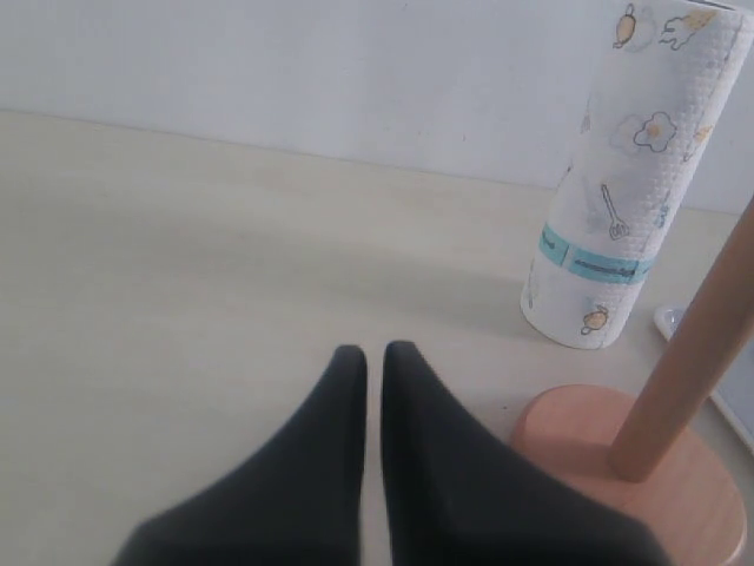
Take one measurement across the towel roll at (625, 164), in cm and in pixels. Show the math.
Physical size ≈ 7.7 cm
Endpoints: (578, 144), (686, 191)
Size in pixels = sqrt((686 - 578)^2 + (191 - 144)^2) = 118 px
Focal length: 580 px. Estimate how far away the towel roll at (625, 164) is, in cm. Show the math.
Depth = focal length * physical size / size in pixels = 580 * 7.7 / 118 = 37.8 cm
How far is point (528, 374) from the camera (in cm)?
41.2
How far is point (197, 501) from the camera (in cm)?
6.1
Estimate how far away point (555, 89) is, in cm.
62.1
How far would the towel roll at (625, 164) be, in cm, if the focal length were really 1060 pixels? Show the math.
Depth = focal length * physical size / size in pixels = 1060 * 7.7 / 118 = 69.2 cm
